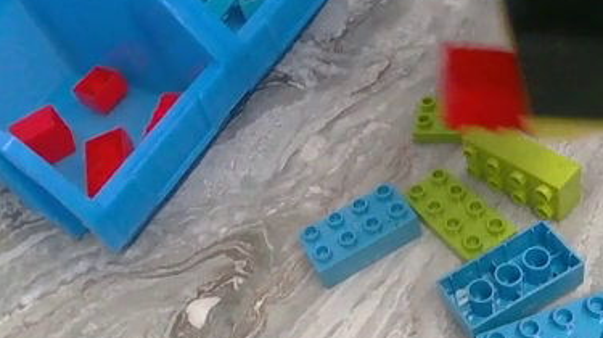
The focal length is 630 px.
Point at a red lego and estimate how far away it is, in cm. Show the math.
Position in the image: (41, 131)
Endpoints: (30, 115), (58, 160)
Span in pixels = sqrt((58 - 30)^2 + (160 - 115)^2) = 53 px
True span ≈ 4.2 cm
Depth = focal length * true span / span in pixels = 630 * 4.2 / 53 = 49.9 cm
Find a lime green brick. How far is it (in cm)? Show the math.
Position in the image: (451, 211)
Endpoints: (439, 237), (476, 195)
Span in pixels = sqrt((476 - 439)^2 + (237 - 195)^2) = 56 px
True span ≈ 3.2 cm
Depth = focal length * true span / span in pixels = 630 * 3.2 / 56 = 36.0 cm
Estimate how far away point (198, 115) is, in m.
0.428
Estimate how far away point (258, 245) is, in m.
0.396
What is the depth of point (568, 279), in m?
0.301
